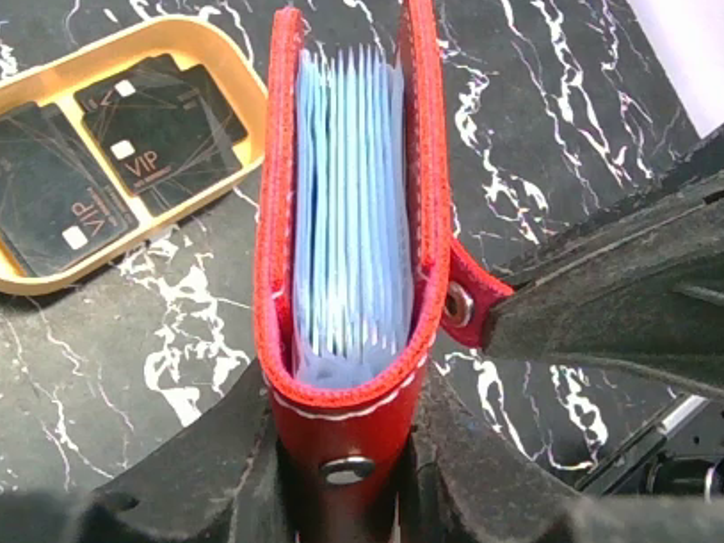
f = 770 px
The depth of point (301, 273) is 94 mm.
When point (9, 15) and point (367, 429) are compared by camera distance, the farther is point (9, 15).
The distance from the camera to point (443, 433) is 96 mm.
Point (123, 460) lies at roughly 409 mm from the camera.
